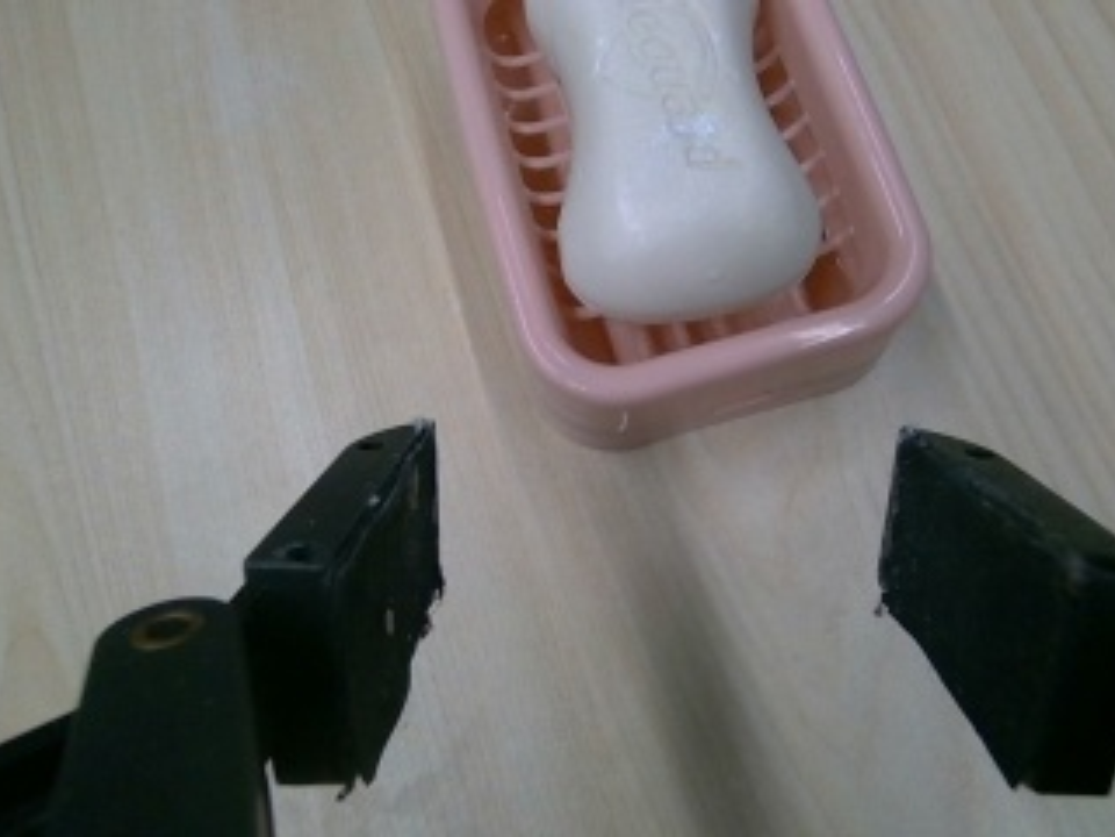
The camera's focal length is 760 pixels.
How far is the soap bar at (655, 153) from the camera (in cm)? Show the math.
Actual size ≈ 4.0 cm
Edge pixels: (573, 165), (780, 136)
Size in pixels = √((780 − 573)² + (165 − 136)²) = 209 px
Depth = focal length × actual size ÷ size in pixels = 760 × 4.0 ÷ 209 = 14.5 cm
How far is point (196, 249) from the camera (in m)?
0.196
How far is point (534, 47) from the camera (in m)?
0.169
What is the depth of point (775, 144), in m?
0.142
